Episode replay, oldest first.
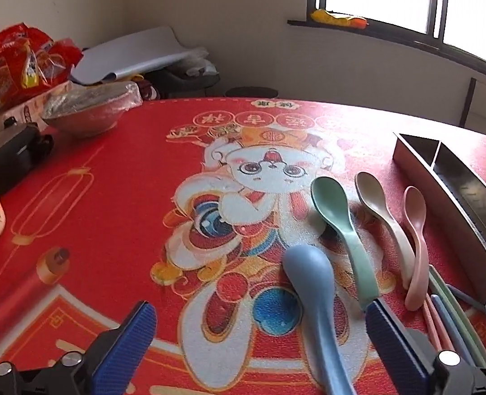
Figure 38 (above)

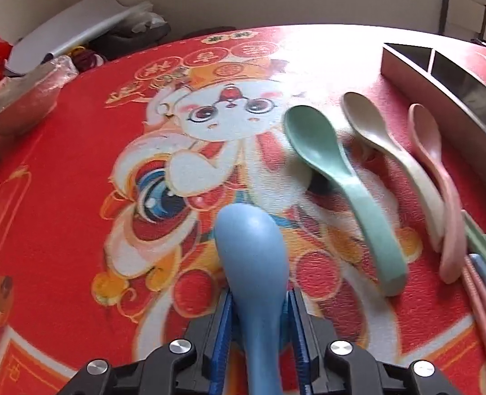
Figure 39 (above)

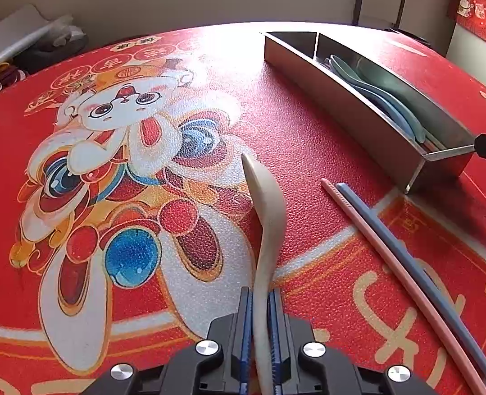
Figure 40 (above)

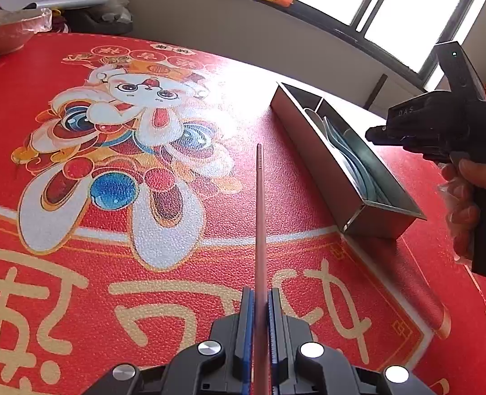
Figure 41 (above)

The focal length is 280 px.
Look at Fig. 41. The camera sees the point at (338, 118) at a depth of 38.2 centimeters.
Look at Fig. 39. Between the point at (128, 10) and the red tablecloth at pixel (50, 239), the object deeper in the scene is the point at (128, 10).
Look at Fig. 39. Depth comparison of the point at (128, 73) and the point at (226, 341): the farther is the point at (128, 73).
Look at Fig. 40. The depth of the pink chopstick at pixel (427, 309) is 11.4 centimeters.
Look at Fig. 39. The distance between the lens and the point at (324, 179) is 17.7 centimeters.
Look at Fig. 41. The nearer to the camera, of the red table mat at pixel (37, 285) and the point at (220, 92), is the red table mat at pixel (37, 285).
